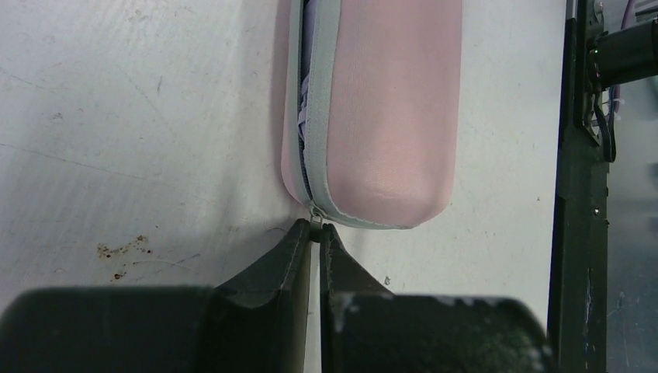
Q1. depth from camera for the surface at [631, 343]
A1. around 0.467 m

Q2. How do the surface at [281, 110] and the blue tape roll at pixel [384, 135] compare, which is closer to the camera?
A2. not in view

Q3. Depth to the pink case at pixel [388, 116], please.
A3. around 0.121 m

